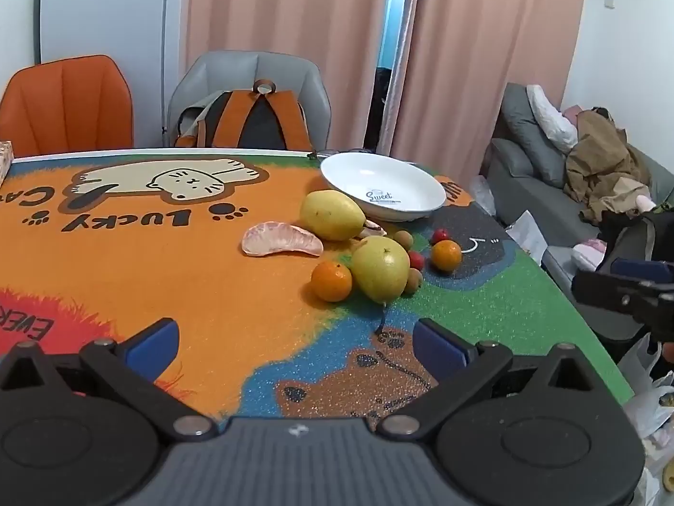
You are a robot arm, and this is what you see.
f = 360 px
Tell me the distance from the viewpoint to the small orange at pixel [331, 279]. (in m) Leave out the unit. 0.346
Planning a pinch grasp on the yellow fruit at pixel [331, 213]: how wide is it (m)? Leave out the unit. 0.078
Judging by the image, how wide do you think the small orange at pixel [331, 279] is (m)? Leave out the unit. 0.041
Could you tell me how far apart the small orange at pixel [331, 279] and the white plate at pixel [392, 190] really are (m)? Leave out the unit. 0.297
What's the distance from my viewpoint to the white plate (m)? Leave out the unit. 0.587
